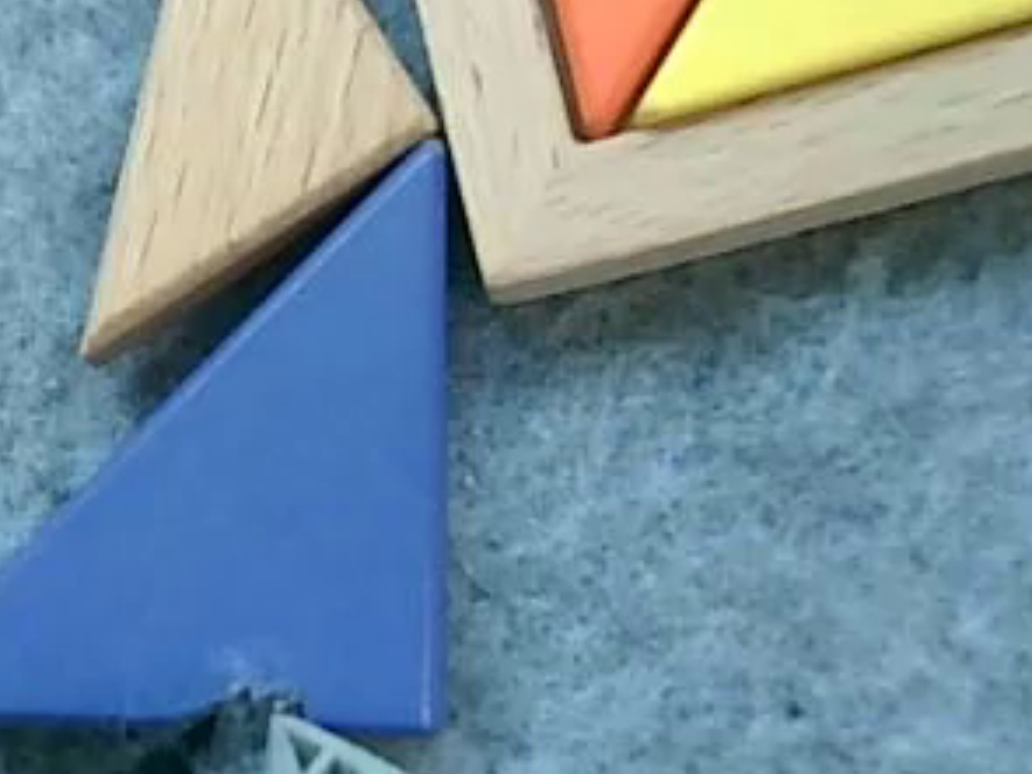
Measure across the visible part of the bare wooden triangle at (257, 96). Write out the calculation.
Physical size ~ 2.4 cm
Edges: (144, 70), (430, 138)
Size in the image = sqrt((430 - 144)**2 + (138 - 70)**2) = 294 px
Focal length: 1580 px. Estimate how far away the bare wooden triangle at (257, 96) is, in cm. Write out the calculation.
Distance = focal length * physical size / size in the image = 1580 * 2.4 / 294 = 12.9 cm
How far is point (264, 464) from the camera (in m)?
0.12
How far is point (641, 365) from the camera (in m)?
0.13
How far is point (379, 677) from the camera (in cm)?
12.0
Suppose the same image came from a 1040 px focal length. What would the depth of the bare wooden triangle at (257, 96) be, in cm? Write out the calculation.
Distance = focal length * physical size / size in the image = 1040 * 2.4 / 294 = 8.5 cm
